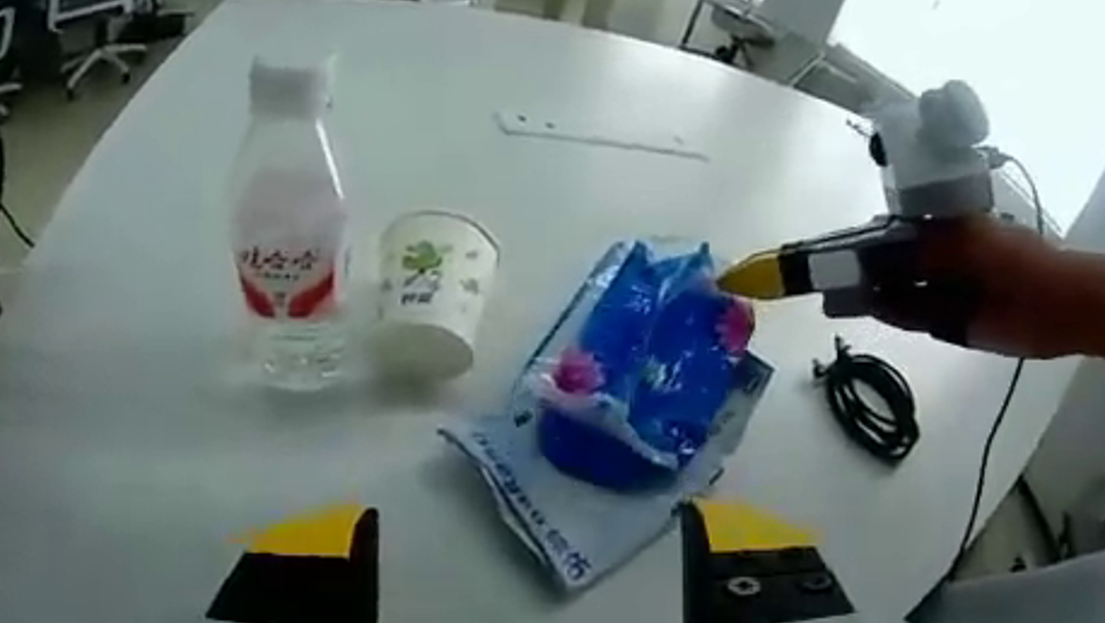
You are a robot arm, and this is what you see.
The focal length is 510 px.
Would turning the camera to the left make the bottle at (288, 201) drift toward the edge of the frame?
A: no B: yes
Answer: A: no
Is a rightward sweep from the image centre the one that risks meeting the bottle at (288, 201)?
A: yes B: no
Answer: B: no
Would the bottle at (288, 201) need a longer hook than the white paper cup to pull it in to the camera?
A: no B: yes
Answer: A: no
